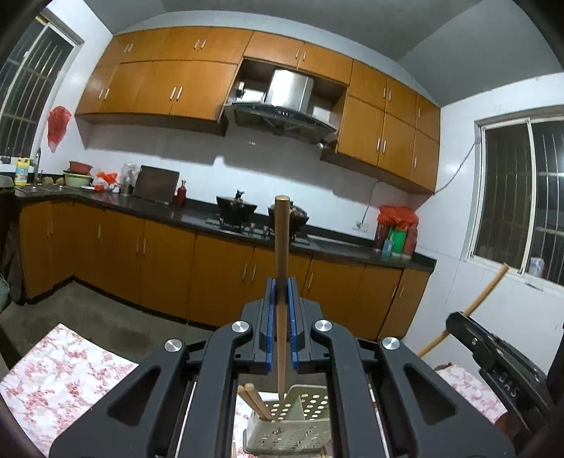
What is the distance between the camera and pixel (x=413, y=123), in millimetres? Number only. 1606
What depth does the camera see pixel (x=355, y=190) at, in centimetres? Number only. 200.6
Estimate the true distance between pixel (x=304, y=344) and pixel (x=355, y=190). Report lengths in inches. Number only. 82.8
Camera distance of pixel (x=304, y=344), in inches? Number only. 2.7
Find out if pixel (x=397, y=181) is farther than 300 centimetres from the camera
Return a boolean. False
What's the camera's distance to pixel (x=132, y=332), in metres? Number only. 1.063
